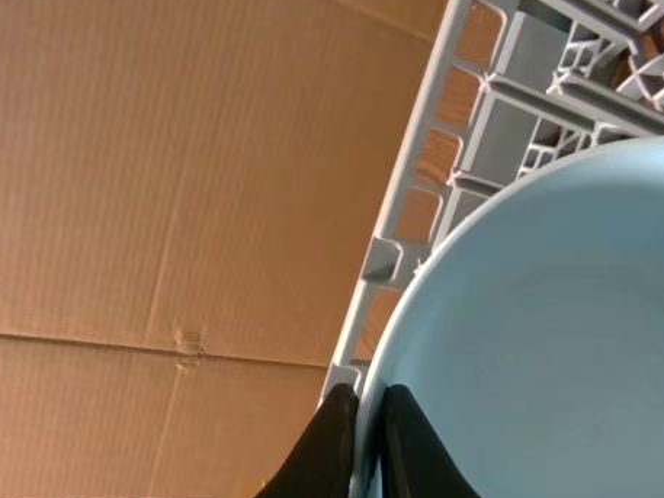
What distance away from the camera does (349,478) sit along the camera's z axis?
2.81 inches

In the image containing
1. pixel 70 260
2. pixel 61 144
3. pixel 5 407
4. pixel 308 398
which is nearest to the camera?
pixel 61 144

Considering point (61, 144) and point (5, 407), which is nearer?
point (61, 144)

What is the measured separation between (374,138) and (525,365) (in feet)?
1.301

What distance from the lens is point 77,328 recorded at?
47.7cm

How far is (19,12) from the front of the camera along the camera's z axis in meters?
0.375

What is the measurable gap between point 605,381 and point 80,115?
43.3 centimetres

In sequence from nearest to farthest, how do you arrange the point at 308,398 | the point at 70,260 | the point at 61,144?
the point at 61,144, the point at 70,260, the point at 308,398

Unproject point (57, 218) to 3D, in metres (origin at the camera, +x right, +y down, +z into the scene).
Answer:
(-0.244, -0.027, 0.436)

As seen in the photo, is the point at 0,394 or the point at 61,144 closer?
the point at 61,144

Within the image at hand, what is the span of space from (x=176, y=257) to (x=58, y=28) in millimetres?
215

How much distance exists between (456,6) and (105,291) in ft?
1.306

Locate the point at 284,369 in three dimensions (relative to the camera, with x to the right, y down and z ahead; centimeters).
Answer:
(-5.5, 14.1, 55.8)

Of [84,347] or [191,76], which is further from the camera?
[84,347]

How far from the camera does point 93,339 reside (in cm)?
48.5

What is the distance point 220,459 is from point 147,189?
1.116 ft

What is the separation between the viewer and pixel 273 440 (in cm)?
59.2

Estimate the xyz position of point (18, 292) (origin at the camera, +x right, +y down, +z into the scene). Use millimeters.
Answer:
(-286, 40, 450)

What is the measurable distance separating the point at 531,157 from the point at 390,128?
204 millimetres

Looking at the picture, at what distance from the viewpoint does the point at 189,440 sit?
0.560 meters

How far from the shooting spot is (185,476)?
57.8cm

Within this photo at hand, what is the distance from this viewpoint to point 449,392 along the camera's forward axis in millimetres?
112

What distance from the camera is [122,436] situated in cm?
53.4
